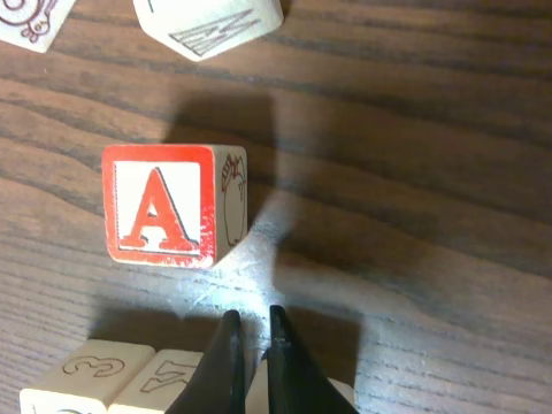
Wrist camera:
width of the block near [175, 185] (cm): 3.8
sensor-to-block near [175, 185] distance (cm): 8.8
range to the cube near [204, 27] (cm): 8.9
